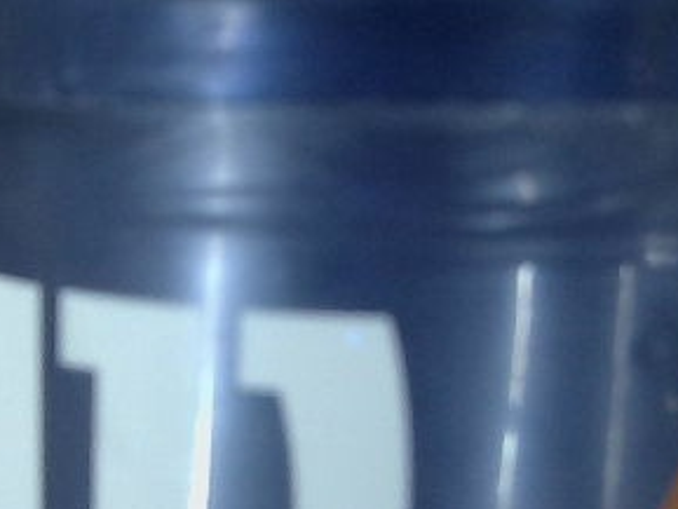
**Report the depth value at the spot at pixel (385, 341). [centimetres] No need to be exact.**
10 cm

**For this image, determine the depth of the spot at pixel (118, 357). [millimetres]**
95 mm

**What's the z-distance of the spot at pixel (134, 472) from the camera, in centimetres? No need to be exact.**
9 cm

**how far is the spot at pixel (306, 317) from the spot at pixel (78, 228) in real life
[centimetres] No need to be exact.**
2 cm

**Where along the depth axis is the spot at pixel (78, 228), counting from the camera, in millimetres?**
95 mm

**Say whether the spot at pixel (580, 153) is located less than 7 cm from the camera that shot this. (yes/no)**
no

